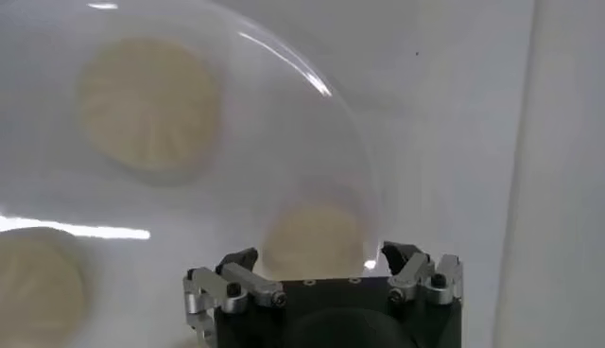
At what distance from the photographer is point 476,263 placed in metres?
0.340

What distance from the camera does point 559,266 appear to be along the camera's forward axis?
0.384m

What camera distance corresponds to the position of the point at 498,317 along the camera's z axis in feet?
1.155

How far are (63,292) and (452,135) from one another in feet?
1.144

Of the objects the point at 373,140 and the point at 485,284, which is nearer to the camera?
the point at 373,140

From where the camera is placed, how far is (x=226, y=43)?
214 mm

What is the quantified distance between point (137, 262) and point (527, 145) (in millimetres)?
407

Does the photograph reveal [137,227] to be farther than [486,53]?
No

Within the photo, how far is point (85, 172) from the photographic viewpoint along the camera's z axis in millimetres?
201

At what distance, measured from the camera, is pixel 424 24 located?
30.2 centimetres

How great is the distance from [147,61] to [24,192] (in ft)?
0.363

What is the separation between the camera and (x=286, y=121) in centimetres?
24.2

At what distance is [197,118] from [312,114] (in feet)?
0.284

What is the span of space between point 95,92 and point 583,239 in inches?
21.80

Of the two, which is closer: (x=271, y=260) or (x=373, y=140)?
(x=271, y=260)

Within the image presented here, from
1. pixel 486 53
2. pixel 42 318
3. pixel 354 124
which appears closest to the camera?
pixel 42 318

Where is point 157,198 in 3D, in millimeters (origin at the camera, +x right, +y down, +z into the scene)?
(-104, 13, 218)

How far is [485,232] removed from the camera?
0.342 metres

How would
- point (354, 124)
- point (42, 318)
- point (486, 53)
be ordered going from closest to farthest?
point (42, 318) < point (354, 124) < point (486, 53)

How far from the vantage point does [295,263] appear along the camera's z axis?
9.92 inches

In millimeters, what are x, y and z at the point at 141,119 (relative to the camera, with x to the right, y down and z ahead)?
(-109, -40, 207)

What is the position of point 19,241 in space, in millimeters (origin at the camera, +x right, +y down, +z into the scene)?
(-175, 38, 189)

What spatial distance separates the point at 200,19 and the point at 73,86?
0.090 meters
